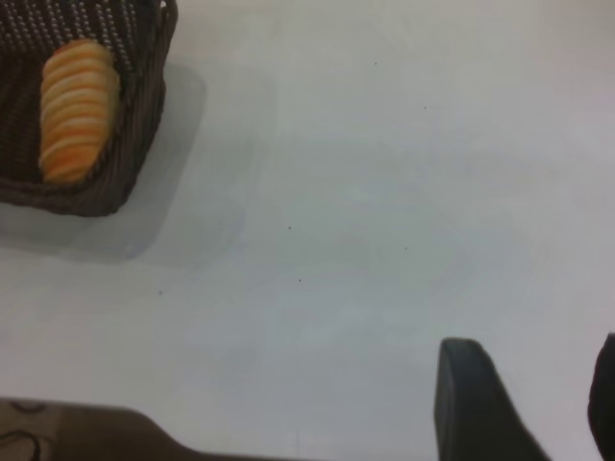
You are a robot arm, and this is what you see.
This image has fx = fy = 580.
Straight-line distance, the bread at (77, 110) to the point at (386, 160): 24.4 centimetres.
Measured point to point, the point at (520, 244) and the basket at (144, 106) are 29.8 centimetres apart.
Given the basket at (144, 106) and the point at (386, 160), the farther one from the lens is the point at (386, 160).
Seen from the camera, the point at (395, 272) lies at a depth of 44.7 centimetres.
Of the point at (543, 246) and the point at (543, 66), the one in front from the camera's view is the point at (543, 246).
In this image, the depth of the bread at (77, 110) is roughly 42.9 centimetres.
